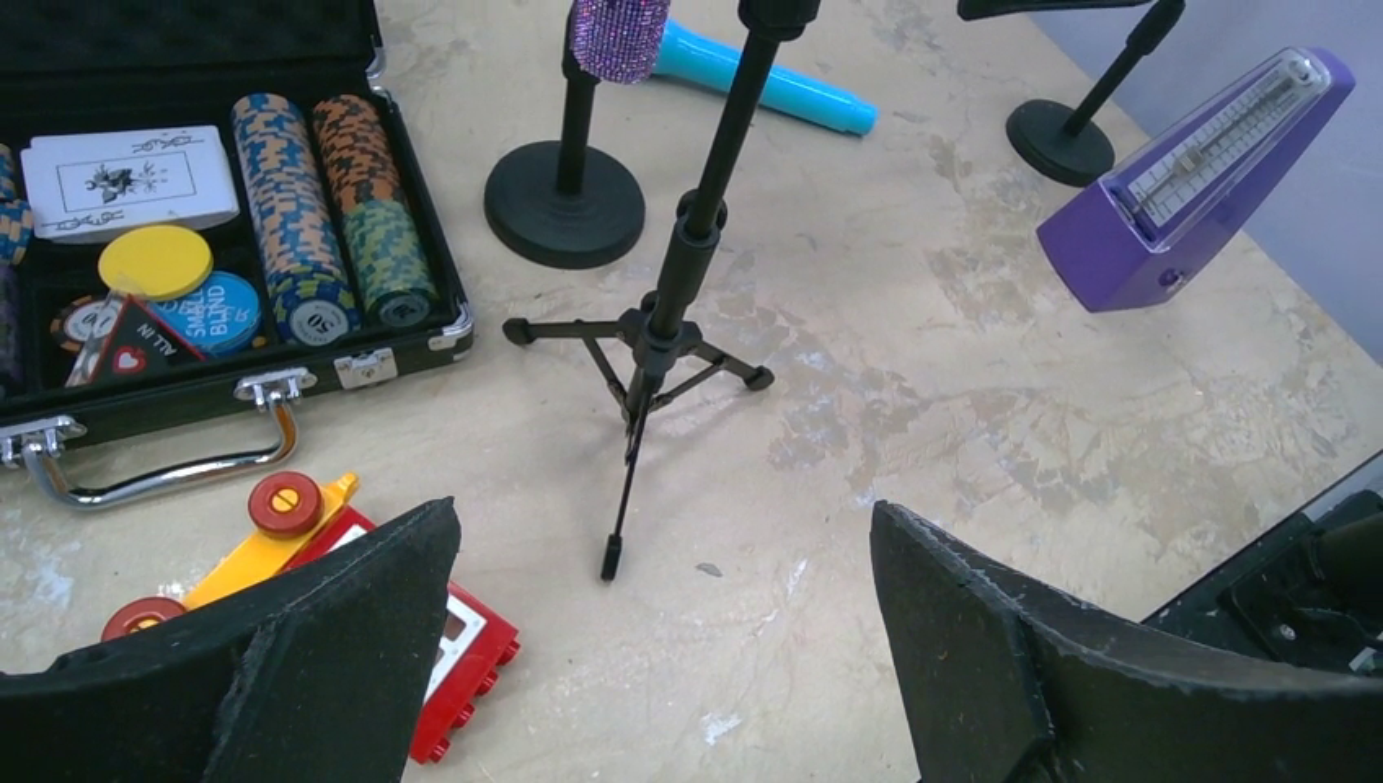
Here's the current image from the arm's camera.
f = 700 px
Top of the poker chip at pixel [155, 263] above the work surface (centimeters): 3
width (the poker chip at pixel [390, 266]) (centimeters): 3
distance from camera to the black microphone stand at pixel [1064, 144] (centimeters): 66
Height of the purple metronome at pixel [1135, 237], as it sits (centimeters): 20
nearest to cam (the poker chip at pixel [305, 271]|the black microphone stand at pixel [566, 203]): poker chip
